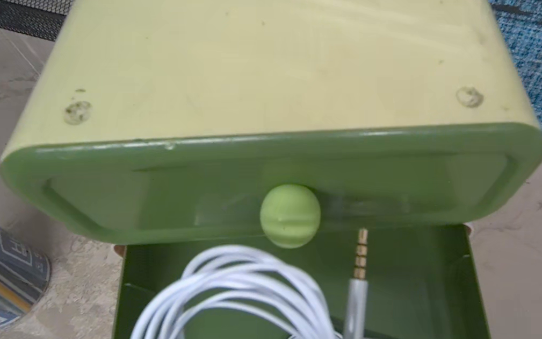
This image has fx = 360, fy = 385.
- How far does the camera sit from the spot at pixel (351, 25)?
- 5.7 inches.
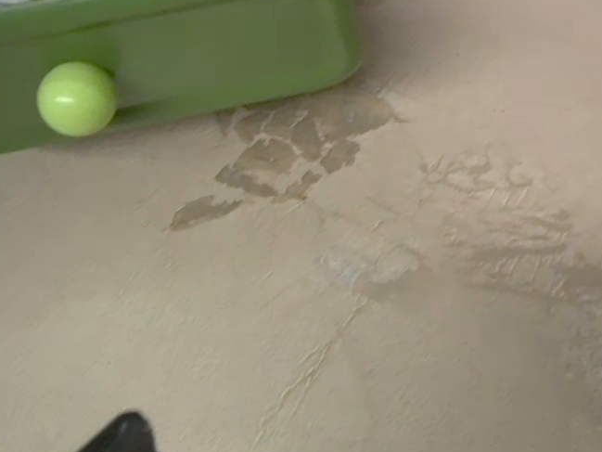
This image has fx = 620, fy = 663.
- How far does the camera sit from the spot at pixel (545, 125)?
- 11.4 inches.
